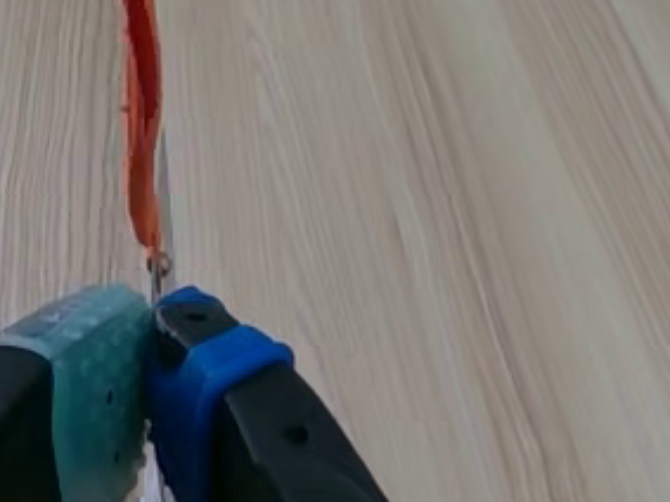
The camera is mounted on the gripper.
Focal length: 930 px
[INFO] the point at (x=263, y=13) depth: 0.62m
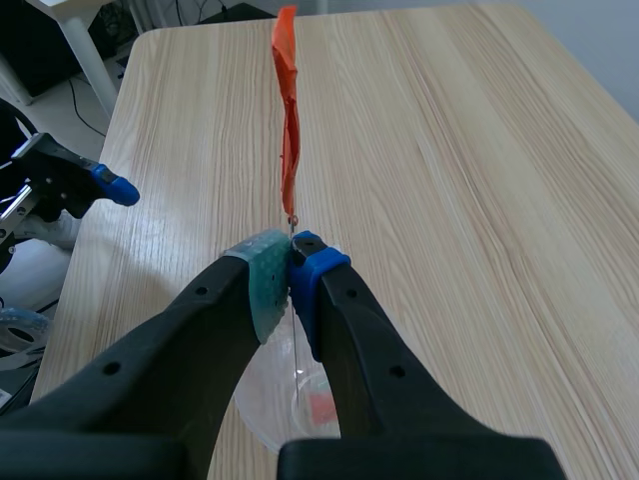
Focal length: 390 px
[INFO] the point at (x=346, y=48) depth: 0.54m
